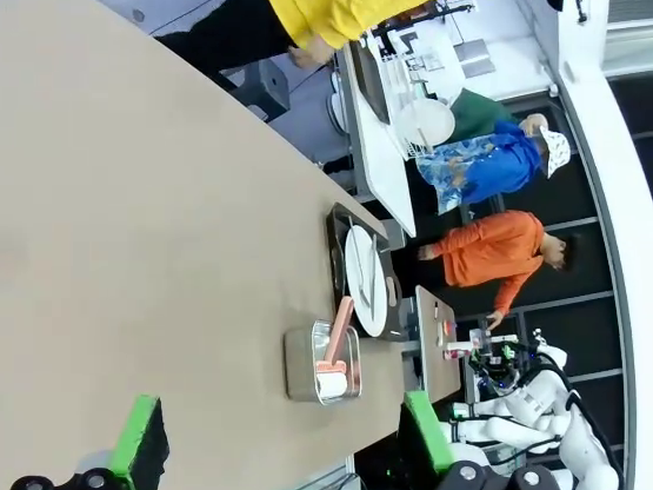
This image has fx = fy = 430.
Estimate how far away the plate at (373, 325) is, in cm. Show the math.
True span ≈ 25.6 cm
Edges: (356, 226), (375, 336)
Span in the image = sqrt((375 - 356)^2 + (336 - 226)^2) = 112 px
Depth = focal length * true span / span in the image = 430 * 25.6 / 112 = 98.3 cm
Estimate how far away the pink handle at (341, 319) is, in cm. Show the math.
True span ≈ 10.5 cm
Edges: (329, 361), (349, 297)
Span in the image = sqrt((349 - 329)^2 + (361 - 297)^2) = 67 px
Depth = focal length * true span / span in the image = 430 * 10.5 / 67 = 67.4 cm
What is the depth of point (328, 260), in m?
0.84
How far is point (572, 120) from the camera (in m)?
3.40
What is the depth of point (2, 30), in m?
0.29
